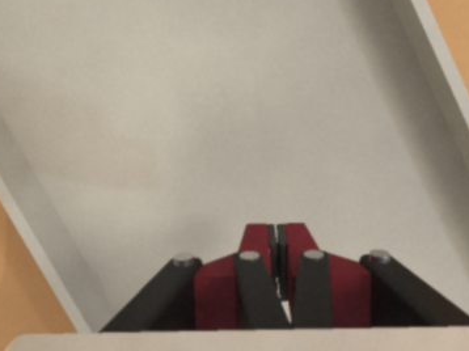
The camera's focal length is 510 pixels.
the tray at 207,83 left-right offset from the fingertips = left by 2cm
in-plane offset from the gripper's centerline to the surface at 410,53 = right by 5cm; up by 6cm
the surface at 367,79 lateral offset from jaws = right by 3cm
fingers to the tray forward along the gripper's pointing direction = 4cm
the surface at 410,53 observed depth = 18cm
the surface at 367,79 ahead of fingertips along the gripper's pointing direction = 4cm
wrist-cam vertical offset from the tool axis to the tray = up by 5cm
